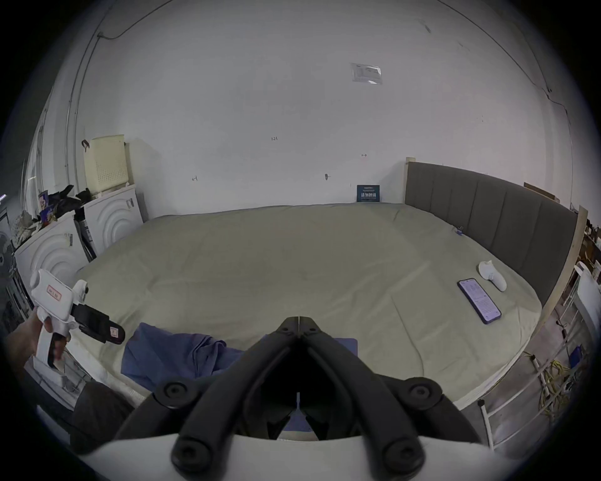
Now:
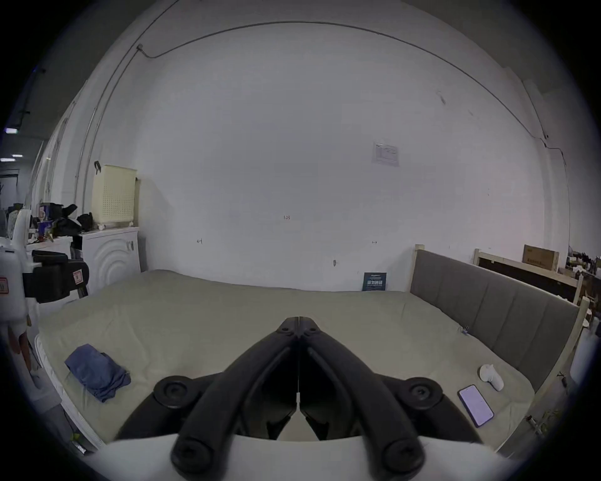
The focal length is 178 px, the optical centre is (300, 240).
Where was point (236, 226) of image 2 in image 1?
[226, 155]
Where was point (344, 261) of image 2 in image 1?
[335, 174]
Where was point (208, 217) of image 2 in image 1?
[198, 154]
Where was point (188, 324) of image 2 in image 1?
[189, 243]
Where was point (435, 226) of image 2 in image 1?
[425, 142]
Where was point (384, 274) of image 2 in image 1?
[377, 187]
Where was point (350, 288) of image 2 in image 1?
[344, 199]
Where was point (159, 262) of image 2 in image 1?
[158, 210]
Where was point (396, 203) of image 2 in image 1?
[382, 118]
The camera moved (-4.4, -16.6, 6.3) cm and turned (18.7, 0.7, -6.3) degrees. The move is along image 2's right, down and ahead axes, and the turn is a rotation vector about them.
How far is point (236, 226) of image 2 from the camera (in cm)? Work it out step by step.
Match in image 1: (226, 155)
Lens distortion: too large to triangulate
Depth ≈ 114.8 cm
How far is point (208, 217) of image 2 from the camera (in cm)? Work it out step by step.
Match in image 1: (198, 154)
Lens distortion: too large to triangulate
Depth ≈ 114.7 cm
